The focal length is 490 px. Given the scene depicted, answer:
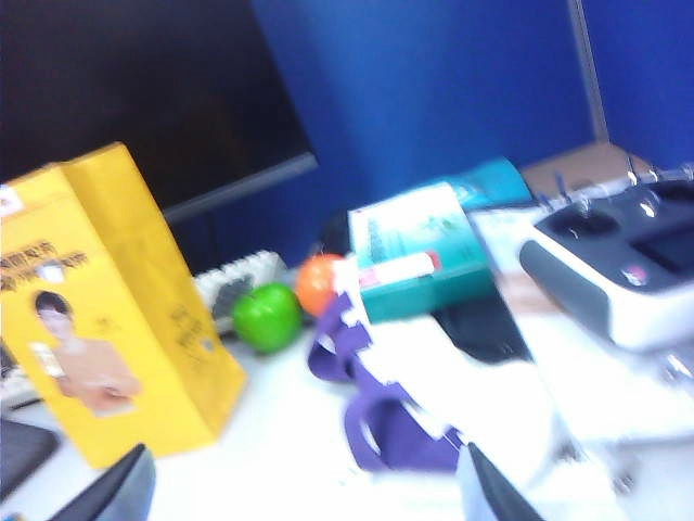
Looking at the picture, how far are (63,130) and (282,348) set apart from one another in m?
0.365

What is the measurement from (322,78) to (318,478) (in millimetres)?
504

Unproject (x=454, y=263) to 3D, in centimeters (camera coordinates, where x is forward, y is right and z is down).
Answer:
(39.5, 8.2, 0.3)

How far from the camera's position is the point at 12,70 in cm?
55.7

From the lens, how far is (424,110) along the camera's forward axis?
69.0 cm

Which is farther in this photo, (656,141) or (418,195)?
(656,141)

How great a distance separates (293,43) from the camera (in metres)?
0.650

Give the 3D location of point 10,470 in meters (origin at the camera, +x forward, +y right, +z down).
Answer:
(0.527, -0.368, 0.227)

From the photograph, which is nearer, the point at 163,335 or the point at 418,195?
the point at 163,335

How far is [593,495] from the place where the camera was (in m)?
0.283

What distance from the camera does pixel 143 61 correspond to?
1.814ft

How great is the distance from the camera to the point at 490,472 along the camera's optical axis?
3.45 inches

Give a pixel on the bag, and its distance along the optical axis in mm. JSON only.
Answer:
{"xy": [110, 315], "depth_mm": 415}

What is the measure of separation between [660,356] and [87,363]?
447 mm

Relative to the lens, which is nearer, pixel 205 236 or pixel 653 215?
pixel 653 215

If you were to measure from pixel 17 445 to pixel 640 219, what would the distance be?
2.200 ft

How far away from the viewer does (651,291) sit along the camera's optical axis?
291mm

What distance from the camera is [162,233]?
1.544 feet
